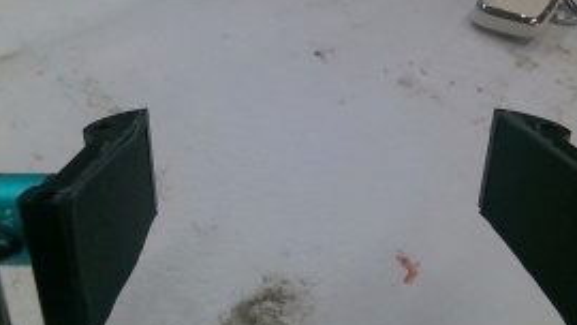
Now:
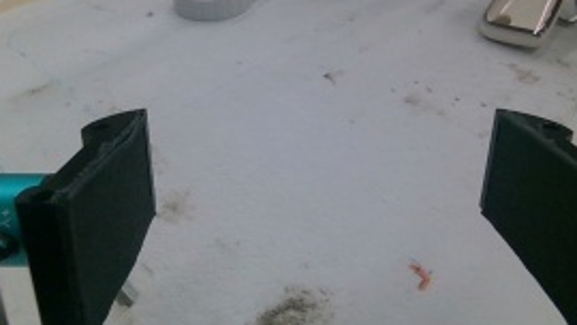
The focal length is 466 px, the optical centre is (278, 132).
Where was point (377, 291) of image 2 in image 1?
[361, 283]
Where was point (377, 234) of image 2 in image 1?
[363, 222]
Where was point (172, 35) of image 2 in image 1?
[155, 4]
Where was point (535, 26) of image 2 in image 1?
[534, 15]
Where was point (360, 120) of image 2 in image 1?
[350, 101]
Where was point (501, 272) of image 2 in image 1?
[492, 267]
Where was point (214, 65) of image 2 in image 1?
[199, 37]
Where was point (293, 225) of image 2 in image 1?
[275, 210]
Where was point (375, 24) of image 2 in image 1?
[370, 1]
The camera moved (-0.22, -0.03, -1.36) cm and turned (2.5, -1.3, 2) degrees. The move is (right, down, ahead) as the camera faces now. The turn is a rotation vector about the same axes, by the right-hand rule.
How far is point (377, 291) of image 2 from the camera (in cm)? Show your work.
Same point in image 1: (361, 283)
Lens distortion: small
Corrected for the turn = (361, 283) rotated by (-2.5, 1.3, -2) degrees = (379, 303)
Parallax in y = 303 - 291 = 12 px
Pixels from centre = 303 - 132 = 171 px
Depth = (focal length * move down - pixels from centre * move ahead) / parallax = (466 * (-0.03) - 171 * (-1.36)) / 12 = (-13.98 - (-232.56)) / 12 = 218.58 / 12 = 18.2 cm
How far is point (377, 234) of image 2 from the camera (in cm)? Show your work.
Same point in image 1: (363, 222)
Lens distortion: small
Corrected for the turn = (363, 222) rotated by (-2.5, 1.3, -2) degrees = (378, 240)
Parallax in y = 240 - 234 = 6 px, too small to triangulate
Depth: about 19.7 cm
